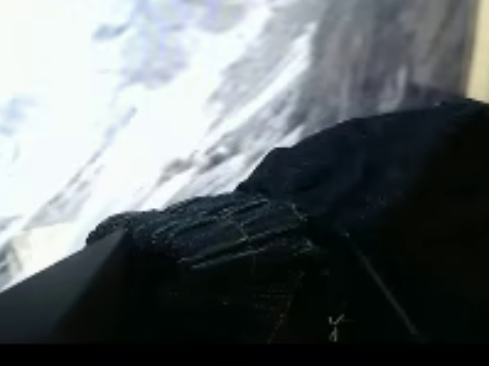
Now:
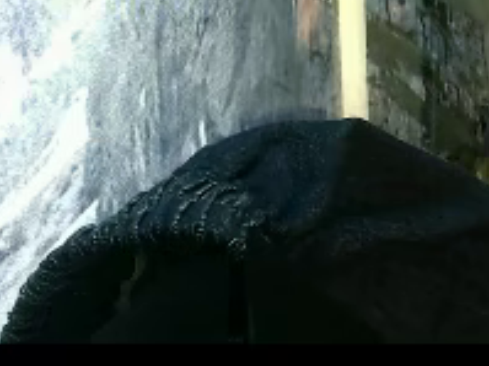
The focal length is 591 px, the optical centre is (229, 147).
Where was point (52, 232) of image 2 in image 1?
[261, 146]
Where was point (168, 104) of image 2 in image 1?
[379, 47]
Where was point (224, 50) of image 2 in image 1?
[438, 4]
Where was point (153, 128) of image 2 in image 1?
[361, 68]
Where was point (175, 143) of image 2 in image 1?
[377, 85]
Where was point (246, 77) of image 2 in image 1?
[453, 33]
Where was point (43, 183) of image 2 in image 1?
[263, 101]
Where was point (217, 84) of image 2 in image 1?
[424, 36]
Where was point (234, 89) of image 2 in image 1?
[438, 44]
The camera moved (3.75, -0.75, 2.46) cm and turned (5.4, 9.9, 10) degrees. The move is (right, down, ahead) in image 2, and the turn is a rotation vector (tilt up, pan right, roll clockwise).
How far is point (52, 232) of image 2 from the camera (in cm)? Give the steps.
In image 1: (261, 146)
Lens distortion: small
Without the rotation = (261, 146) rotated by (-5.4, -9.9, -10) degrees = (163, 205)
Parallax in x = 163 - 52 = 111 px
Pixels from centre = 163 - 229 = -66 px
Depth = (focal length × move right - pixels from centre × move ahead) / parallax = (591 × 3.75 - (-66) × 2.46) / 111 = (2216.25 - (-162.36)) / 111 = 2378.61 / 111 = 21.4 cm
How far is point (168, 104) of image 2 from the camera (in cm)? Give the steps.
In image 1: (379, 47)
Lens distortion: small
Without the rotation = (379, 47) rotated by (-5.4, -9.9, -10) degrees = (259, 90)
Parallax in x = 259 - 168 = 91 px
Pixels from centre = 259 - 229 = 30 px
Depth = (focal length × move right - pixels from centre × move ahead) / parallax = (591 × 3.75 - 30 × 2.46) / 91 = (2216.25 - 73.8) / 91 = 2142.45 / 91 = 23.5 cm
